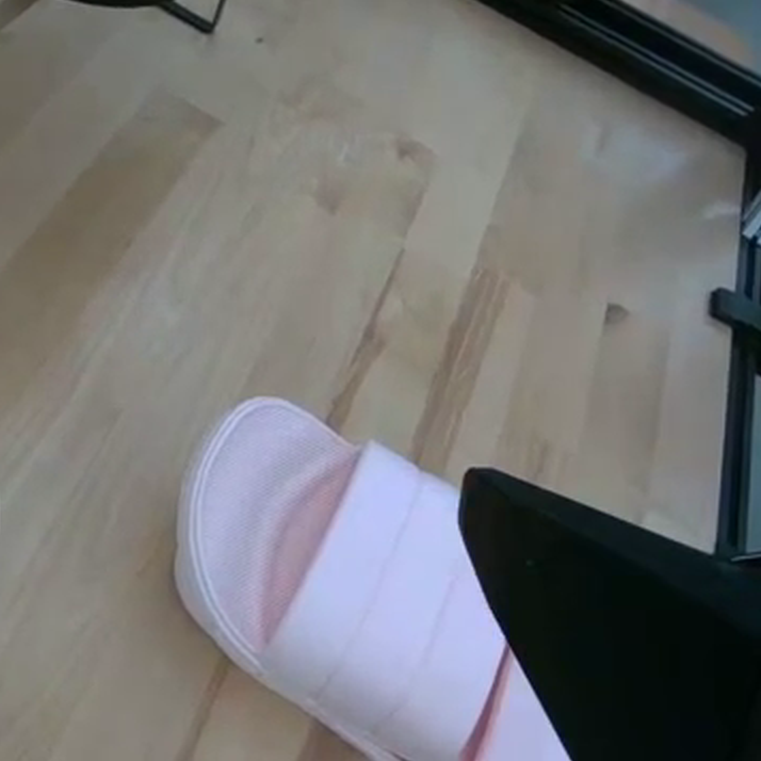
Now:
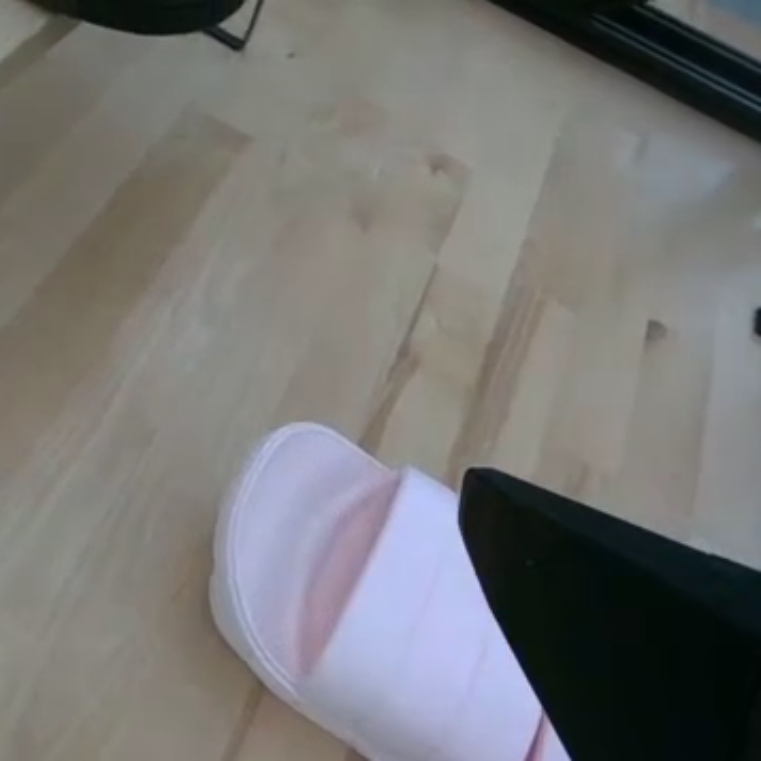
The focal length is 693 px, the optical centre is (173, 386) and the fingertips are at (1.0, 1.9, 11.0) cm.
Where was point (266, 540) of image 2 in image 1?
[229, 514]
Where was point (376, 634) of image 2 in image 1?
[335, 606]
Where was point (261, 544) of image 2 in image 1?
[223, 518]
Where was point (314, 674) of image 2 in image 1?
[277, 647]
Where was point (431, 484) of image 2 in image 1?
[395, 459]
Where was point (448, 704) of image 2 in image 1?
[404, 673]
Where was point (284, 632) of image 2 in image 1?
[247, 606]
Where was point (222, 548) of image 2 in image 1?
[185, 524]
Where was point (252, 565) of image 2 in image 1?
[215, 540]
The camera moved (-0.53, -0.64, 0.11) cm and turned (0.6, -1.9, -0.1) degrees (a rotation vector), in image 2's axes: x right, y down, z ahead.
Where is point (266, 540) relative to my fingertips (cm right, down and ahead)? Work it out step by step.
Match in image 1: (229, 514)
Lens distortion: small
With the camera's turn undone = (229, 514) rotated by (-0.6, 1.9, 0.1) degrees = (252, 522)
Disparity in y = 522 - 540 = -18 px
Pixels from centre = 522 - 386 = 136 px
Depth = (focal length * move down - pixels from centre * move ahead) / disparity = (693 * (-0.64) - 136 * 0.11) / (-18) = (-443.52 - 14.96) / (-18) = -458.48 / (-18) = 25.5 cm
Right of the camera = (x - centre x) * depth / focal length = (266 - 173) * 25.5 / 693 = 3.4 cm
Down from the camera = (y - centre y) * depth / focal length = (540 - 386) * 25.5 / 693 = 5.7 cm
Offset = (right, down, depth) - fingertips = (3.4, 5.7, 25.5) - (1.0, 1.9, 11.0) = (2.4, 3.8, 14.5) cm
Between the fingers? no
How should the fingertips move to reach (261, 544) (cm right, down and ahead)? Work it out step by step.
Match in image 1: (223, 518)
Lens distortion: small
With the camera's turn undone = (223, 518) rotated by (-0.6, 1.9, 0.1) degrees = (246, 526)
Disparity in y = 526 - 544 = -18 px
Pixels from centre = 526 - 386 = 140 px
Depth = (focal length * move down - pixels from centre * move ahead) / disparity = (693 * (-0.64) - 140 * 0.11) / (-18) = (-443.52 - 15.4) / (-18) = -458.92 / (-18) = 25.5 cm
Right of the camera = (x - centre x) * depth / focal length = (261 - 173) * 25.5 / 693 = 3.2 cm
Down from the camera = (y - centre y) * depth / focal length = (544 - 386) * 25.5 / 693 = 5.8 cm
Offset = (right, down, depth) - fingertips = (3.2, 5.8, 25.5) - (1.0, 1.9, 11.0) = (2.2, 3.9, 14.5) cm
Between the fingers? no
